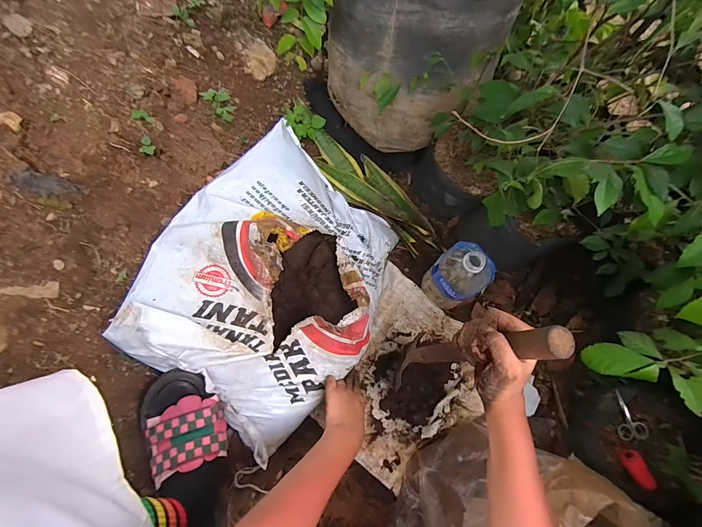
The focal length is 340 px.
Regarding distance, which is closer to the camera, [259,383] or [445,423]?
[259,383]

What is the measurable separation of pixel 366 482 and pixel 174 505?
0.29 meters

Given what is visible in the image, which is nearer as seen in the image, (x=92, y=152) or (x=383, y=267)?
(x=92, y=152)

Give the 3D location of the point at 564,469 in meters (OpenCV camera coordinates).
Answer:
(0.262, 0.253, 0.420)

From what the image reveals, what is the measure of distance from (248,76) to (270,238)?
41.6 cm

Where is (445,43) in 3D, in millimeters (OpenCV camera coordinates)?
(142, -330, 512)

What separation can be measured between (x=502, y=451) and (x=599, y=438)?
0.27 metres

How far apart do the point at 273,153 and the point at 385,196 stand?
0.840ft

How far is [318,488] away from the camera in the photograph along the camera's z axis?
39.0 cm

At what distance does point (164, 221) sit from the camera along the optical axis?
56.9 cm

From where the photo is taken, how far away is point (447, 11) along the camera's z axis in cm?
48.1

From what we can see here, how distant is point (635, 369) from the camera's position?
34.7 cm

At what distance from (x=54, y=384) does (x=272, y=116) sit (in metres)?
0.59

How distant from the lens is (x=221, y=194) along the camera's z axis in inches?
22.95

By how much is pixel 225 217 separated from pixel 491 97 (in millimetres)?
446

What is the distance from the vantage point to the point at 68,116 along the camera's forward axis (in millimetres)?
512

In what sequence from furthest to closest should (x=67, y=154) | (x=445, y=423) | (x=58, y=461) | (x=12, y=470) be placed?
(x=445, y=423) → (x=67, y=154) → (x=58, y=461) → (x=12, y=470)

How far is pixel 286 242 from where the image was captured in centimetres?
54.7

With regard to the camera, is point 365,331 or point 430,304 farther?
point 430,304

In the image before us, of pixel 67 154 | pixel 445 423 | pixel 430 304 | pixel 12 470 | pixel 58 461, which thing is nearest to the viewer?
pixel 12 470

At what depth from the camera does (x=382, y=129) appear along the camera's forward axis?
653 millimetres

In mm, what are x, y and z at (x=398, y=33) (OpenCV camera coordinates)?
(71, -343, 510)

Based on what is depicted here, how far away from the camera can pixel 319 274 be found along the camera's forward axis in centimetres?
61.7
